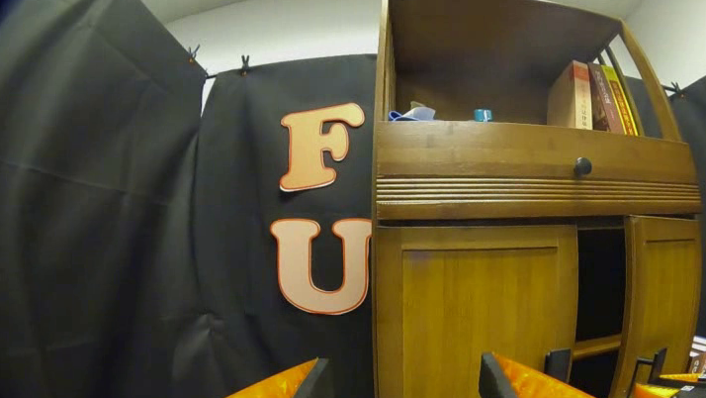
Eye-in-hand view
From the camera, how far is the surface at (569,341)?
About 322 mm
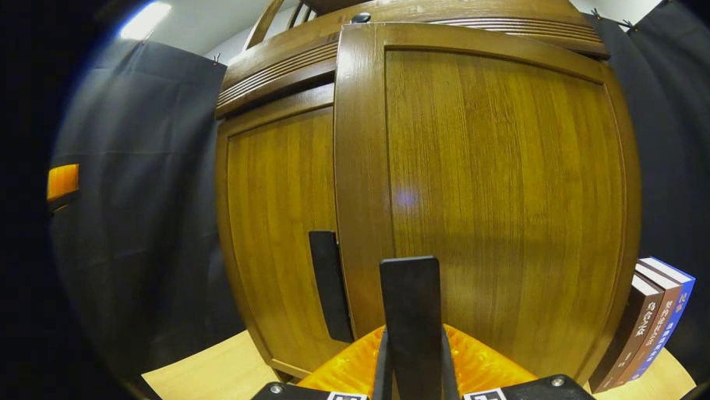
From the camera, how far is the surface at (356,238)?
About 155 mm
